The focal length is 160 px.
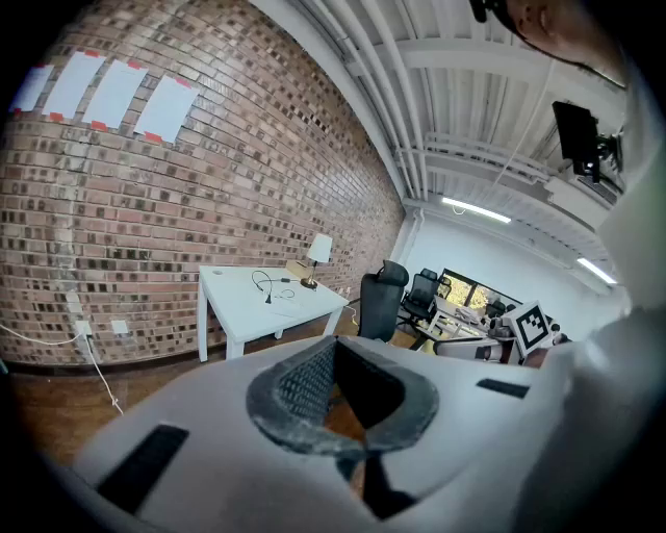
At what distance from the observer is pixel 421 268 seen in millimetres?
3580

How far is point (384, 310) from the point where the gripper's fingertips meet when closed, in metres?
1.130

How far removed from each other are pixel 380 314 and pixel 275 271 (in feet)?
2.804

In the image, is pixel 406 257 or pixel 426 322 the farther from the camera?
pixel 406 257

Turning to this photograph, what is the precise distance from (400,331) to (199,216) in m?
3.261

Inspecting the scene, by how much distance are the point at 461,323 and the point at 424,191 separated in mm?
2396

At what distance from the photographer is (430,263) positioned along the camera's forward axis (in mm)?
3498

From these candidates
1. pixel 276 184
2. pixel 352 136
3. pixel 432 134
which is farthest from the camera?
pixel 432 134

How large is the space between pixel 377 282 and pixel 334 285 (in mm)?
1145

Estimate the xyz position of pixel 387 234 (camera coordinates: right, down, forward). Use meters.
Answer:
(1.154, -0.556, 3.261)

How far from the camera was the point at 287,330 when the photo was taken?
1639mm

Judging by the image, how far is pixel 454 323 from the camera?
3.152m

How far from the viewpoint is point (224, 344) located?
1.041 metres

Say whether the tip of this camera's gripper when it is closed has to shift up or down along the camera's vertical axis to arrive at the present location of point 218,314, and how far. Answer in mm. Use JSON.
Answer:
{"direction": "down", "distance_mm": 168}

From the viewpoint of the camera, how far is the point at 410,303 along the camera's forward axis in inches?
112.56

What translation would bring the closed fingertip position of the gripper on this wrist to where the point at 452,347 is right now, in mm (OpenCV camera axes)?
(178, 84, 85)

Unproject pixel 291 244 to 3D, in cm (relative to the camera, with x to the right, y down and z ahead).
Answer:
(-35.2, -13.8, 128.5)

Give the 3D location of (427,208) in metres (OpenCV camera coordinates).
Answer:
(2.042, -1.137, 3.066)

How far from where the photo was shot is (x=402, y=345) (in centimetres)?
228.6

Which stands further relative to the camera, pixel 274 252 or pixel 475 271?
pixel 475 271

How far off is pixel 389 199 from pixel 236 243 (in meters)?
2.599

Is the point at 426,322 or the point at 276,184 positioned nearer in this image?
the point at 276,184

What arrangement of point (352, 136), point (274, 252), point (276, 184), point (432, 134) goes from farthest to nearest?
point (432, 134) → point (352, 136) → point (274, 252) → point (276, 184)

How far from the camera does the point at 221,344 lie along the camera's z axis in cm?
101.6

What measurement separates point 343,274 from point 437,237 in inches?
108.93

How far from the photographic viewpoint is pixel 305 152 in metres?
1.029

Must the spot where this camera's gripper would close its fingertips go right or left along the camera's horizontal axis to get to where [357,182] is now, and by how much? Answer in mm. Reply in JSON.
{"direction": "right", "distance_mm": 262}
